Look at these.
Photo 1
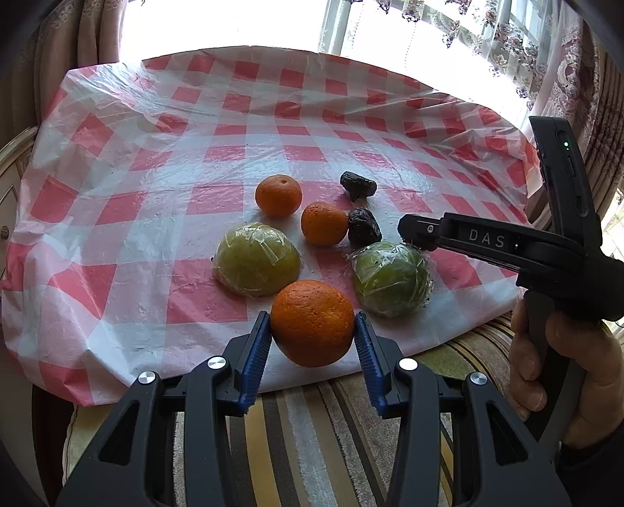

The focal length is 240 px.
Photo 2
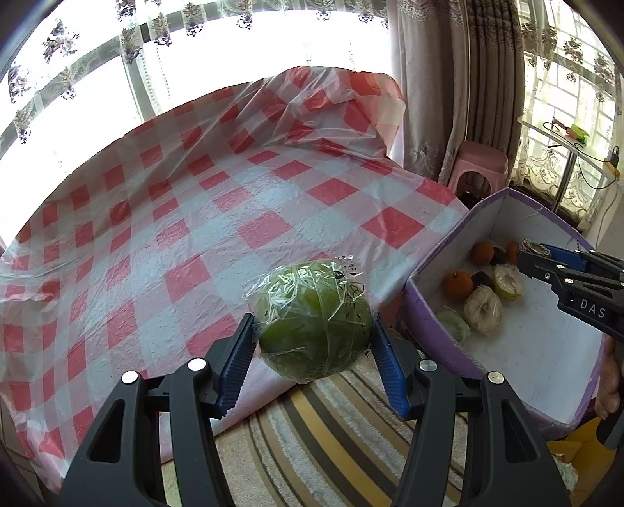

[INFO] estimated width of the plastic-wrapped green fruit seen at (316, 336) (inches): 2
